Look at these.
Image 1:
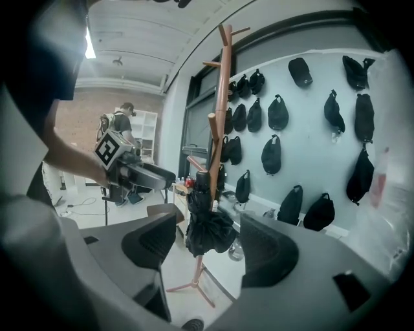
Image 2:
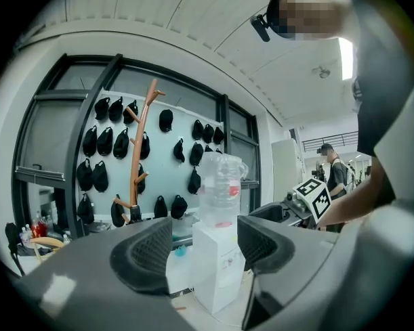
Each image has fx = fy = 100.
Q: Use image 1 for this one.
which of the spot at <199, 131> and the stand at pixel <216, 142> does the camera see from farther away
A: the spot at <199, 131>
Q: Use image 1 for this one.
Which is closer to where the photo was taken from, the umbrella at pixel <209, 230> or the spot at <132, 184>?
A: the spot at <132, 184>
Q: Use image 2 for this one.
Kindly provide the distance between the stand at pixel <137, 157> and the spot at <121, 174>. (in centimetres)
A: 60.6 cm
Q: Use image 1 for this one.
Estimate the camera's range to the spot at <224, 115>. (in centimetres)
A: 26.9 cm
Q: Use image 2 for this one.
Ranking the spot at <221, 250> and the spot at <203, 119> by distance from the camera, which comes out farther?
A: the spot at <203, 119>
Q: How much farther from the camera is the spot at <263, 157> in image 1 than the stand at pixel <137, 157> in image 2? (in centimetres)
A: 23.0 cm
